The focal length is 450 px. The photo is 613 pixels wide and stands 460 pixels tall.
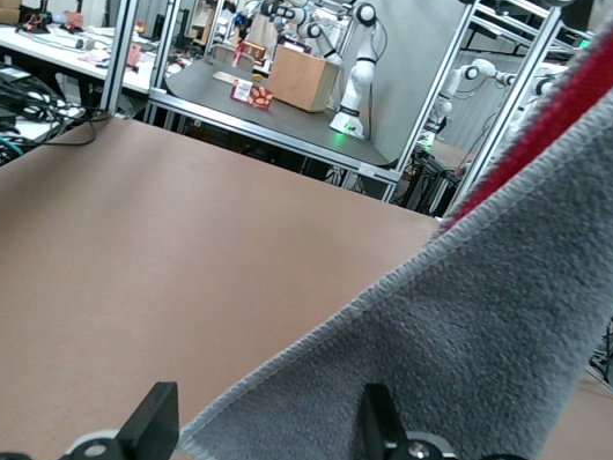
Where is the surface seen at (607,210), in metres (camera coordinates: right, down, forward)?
(0.086, -0.005, 0.128)

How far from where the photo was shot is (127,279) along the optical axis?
63.1 cm

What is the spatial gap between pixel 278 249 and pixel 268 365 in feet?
2.453

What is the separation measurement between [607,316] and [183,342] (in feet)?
1.632

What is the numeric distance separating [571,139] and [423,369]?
8.2 cm

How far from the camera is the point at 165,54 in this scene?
2043 mm

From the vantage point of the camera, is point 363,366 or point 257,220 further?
point 257,220

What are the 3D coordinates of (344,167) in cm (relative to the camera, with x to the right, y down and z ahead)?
(18.8, -31.6, 225.9)

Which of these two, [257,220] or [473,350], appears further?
[257,220]

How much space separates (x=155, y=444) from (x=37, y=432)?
1.098ft

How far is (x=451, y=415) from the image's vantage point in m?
0.145

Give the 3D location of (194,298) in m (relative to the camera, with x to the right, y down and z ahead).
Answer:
(-0.162, 0.100, 0.646)

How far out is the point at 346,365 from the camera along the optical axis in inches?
5.94

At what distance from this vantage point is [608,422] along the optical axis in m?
0.753

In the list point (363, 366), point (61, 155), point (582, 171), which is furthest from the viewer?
point (61, 155)

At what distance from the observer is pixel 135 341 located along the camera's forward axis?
0.525 metres

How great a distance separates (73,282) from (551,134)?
59.0 centimetres

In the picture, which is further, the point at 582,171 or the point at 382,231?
the point at 382,231

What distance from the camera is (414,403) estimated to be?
147 mm

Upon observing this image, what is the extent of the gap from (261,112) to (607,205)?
8.152 feet

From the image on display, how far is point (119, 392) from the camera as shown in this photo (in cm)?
45.2

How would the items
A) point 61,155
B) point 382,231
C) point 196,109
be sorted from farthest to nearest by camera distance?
point 196,109
point 382,231
point 61,155

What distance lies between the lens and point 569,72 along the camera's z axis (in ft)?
0.461
